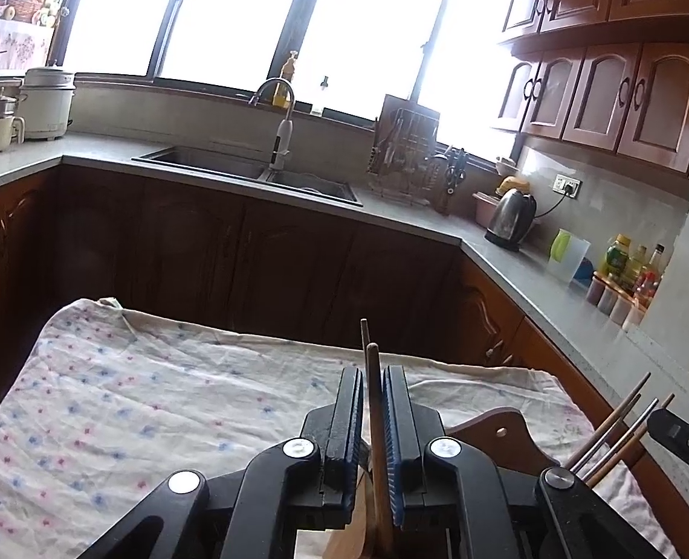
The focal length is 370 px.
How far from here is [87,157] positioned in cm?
98.6

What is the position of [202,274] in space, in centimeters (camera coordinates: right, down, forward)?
(-47.5, -1.6, 118.8)

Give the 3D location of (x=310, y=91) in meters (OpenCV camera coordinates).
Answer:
(-0.165, -0.855, 1.545)

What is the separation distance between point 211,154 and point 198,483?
1.593 m

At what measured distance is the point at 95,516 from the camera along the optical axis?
20.3 cm

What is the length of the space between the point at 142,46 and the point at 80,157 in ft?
3.040

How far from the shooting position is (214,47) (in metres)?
1.511

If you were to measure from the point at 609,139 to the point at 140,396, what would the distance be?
50.83 inches

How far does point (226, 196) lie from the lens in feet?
3.557

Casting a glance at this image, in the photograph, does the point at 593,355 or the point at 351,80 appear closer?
the point at 593,355

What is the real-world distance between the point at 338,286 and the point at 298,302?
147 mm

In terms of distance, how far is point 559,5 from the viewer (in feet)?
3.169

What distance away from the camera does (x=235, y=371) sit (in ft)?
1.383

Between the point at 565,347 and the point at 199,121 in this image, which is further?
the point at 199,121

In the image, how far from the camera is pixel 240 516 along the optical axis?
0.057 m

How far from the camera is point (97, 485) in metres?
0.230

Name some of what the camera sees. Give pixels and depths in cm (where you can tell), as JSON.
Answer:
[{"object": "wooden stick", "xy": [371, 370]}, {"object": "flowered tablecloth", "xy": [144, 430], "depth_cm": 30.5}, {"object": "brown wooden board", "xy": [501, 436], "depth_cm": 19.4}]

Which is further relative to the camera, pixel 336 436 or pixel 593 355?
pixel 593 355
